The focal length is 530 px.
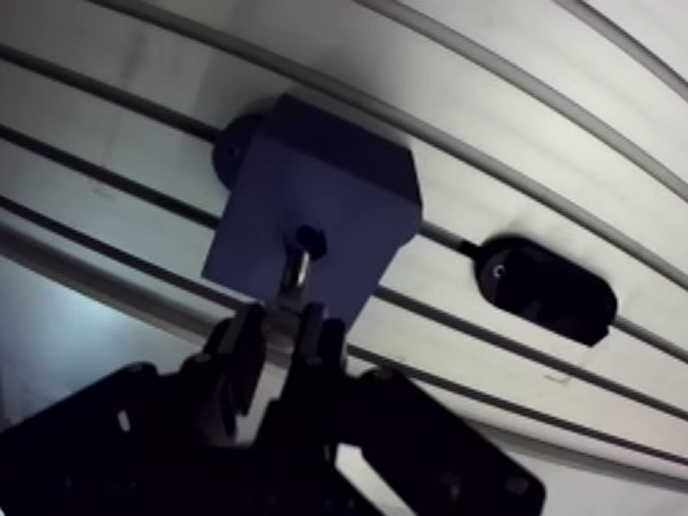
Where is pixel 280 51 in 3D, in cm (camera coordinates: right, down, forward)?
(-3.3, -10.3, 24.9)

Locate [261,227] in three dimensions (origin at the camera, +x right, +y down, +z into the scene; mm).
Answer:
(-35, -13, 221)

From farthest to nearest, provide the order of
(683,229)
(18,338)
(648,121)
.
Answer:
1. (18,338)
2. (683,229)
3. (648,121)

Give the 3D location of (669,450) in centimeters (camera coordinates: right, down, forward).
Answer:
(30.2, 18.0, 39.9)

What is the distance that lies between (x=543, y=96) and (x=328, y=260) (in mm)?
147

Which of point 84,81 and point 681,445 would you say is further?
point 681,445

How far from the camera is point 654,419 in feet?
1.231

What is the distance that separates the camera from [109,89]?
267mm

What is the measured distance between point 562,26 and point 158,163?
23.0cm

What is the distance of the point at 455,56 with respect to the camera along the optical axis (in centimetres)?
24.6

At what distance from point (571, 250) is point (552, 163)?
0.193ft

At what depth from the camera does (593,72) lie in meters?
0.243

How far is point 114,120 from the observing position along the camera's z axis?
10.60 inches

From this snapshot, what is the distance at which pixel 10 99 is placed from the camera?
0.263 meters

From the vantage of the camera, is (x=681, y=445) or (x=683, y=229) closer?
(x=683, y=229)

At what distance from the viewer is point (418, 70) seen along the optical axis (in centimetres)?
25.1

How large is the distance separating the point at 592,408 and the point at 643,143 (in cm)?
21.5

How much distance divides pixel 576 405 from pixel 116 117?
375 mm

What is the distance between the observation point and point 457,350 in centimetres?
34.1

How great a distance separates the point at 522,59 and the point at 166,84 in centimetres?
18.5

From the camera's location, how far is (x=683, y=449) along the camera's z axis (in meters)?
0.398

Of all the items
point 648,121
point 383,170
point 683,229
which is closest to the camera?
point 383,170
